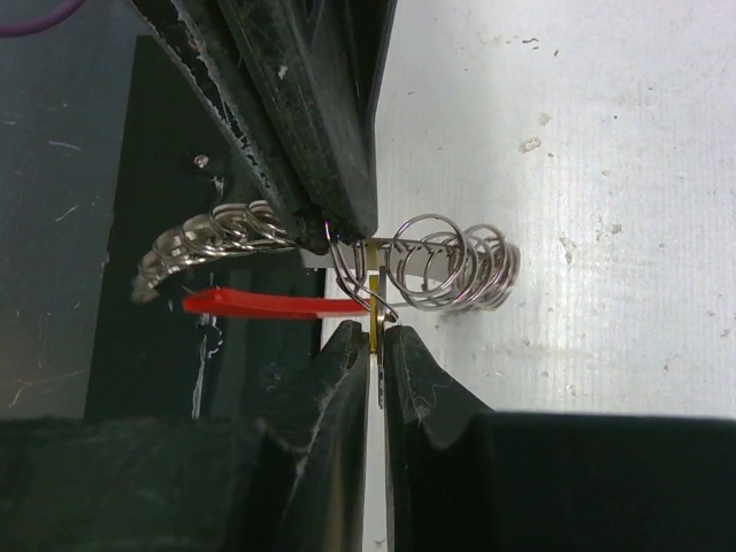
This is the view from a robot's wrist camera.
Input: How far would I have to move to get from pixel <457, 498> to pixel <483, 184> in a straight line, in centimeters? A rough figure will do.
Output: 24 centimeters.
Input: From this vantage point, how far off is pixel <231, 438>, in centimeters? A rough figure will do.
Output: 4 centimeters.
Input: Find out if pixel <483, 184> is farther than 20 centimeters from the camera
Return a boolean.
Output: True
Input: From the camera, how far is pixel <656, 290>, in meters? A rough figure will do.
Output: 0.24 meters.
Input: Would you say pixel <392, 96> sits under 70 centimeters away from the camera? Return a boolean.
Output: True
